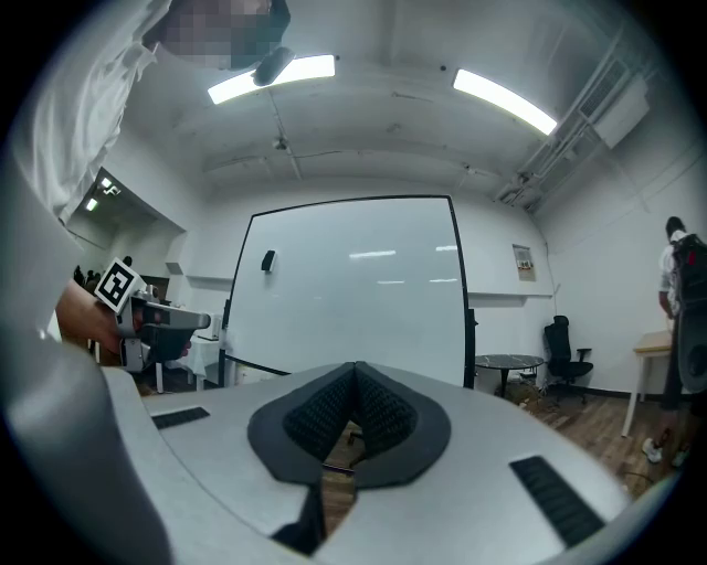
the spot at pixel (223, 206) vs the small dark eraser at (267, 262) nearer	small dark eraser at (267, 262)
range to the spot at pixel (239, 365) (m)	1.66
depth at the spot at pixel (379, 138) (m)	1.79
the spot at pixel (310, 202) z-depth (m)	2.14
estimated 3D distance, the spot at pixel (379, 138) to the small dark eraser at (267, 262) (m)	2.17
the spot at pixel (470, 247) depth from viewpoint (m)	1.91
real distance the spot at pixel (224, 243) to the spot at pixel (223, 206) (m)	0.74
